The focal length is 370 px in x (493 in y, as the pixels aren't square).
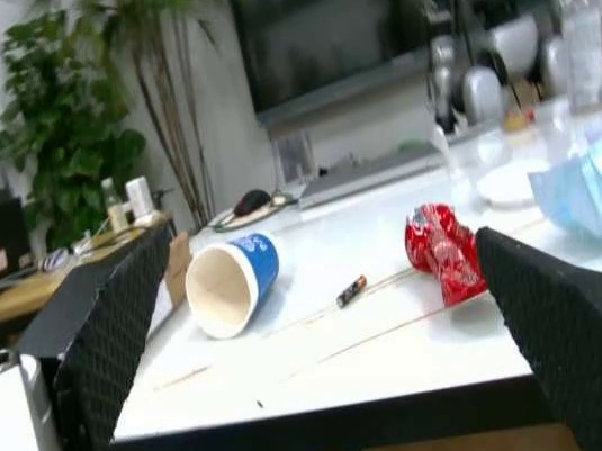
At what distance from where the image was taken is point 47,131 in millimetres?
2313

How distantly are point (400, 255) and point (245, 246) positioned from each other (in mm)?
187

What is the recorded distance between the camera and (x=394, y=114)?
253.4 cm

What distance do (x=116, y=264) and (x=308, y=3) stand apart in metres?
2.540

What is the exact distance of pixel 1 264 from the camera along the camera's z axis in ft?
4.603

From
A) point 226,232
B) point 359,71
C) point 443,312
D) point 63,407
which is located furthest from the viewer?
point 359,71

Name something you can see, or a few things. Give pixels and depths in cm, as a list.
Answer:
- cup (231, 280): 43.6 cm

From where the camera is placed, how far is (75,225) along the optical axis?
7.735 feet

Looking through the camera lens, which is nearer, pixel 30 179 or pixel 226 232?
pixel 226 232

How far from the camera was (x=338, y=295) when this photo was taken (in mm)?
390

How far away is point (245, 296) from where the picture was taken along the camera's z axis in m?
0.434

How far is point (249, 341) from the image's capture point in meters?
0.391

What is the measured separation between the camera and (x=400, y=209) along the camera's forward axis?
0.585m

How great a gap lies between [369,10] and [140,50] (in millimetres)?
1584

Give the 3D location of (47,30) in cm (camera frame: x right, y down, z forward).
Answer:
(-168.0, -96.9, 233.9)

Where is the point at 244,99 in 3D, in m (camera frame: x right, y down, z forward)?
(-0.416, -0.696, 2.692)

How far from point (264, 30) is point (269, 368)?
239.8 centimetres

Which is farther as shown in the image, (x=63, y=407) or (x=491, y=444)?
(x=491, y=444)
